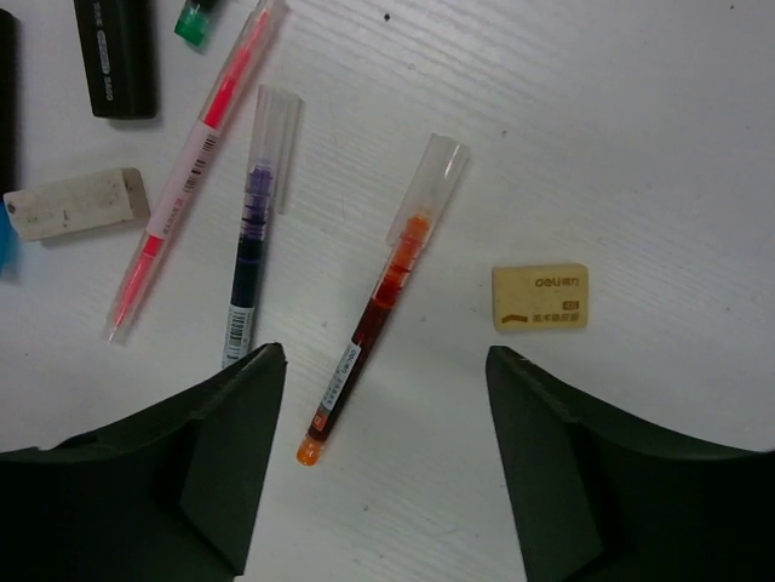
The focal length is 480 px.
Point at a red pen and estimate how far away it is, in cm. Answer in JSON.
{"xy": [187, 175], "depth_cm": 18.1}
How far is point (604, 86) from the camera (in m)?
0.162
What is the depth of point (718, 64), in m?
0.156
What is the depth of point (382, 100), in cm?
17.2
